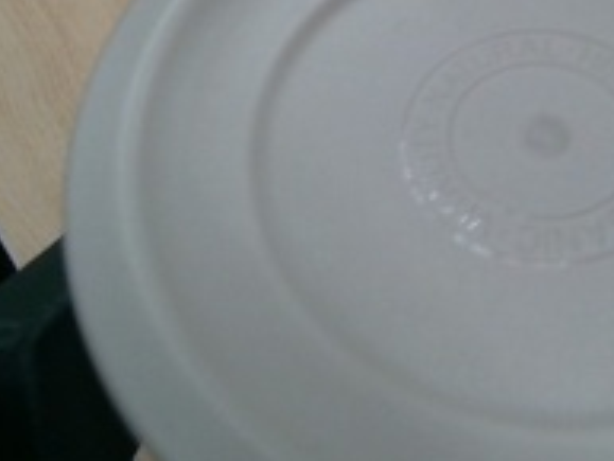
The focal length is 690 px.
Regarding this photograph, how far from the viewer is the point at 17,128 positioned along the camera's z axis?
0.181 meters

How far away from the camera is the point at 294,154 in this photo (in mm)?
61

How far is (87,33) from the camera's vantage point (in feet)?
0.634

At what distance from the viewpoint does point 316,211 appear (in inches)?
2.31

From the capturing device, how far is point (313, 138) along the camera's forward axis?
62 mm

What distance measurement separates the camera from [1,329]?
0.230ft

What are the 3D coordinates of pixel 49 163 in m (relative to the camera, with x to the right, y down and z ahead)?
(-0.058, -0.016, 0.174)

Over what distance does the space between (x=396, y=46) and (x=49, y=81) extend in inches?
5.65

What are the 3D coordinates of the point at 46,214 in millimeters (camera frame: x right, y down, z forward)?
(-56, -4, 167)

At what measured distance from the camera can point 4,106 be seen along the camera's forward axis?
186 millimetres

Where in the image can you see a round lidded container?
(577, 189)

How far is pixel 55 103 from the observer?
18.3 centimetres
